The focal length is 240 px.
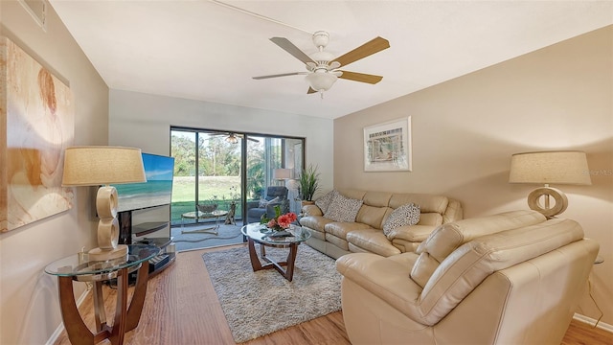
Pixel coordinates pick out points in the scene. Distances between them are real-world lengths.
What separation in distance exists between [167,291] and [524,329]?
299cm

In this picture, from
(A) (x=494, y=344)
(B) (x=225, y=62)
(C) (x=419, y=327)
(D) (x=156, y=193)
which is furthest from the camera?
(D) (x=156, y=193)

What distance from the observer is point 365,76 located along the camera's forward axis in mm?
2314

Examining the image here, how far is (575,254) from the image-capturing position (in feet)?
4.37

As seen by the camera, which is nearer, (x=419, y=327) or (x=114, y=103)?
(x=419, y=327)

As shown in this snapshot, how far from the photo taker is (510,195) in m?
2.62

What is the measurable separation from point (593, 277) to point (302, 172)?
13.5 feet

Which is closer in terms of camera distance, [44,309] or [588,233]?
[44,309]

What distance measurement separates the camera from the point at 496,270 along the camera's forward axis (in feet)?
3.35

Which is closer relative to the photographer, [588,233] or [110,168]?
[110,168]

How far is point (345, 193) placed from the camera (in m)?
4.59

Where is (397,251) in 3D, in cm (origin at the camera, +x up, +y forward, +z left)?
(-92, 277, -105)

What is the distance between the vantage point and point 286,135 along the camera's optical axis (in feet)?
16.3

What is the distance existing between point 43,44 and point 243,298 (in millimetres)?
2610

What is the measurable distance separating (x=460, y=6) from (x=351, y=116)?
320 cm

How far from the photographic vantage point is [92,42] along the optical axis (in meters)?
2.29

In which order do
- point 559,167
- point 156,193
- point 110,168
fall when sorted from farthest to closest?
1. point 156,193
2. point 559,167
3. point 110,168

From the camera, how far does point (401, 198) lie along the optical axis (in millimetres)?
3637

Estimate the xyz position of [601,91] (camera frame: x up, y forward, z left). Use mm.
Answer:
(708, 2084, -2576)

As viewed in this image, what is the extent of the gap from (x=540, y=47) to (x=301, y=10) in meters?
2.46

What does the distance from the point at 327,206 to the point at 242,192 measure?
1620 millimetres

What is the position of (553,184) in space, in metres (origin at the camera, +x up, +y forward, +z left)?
(-0.12, 2.35, -2.43)

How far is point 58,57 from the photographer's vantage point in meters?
1.92
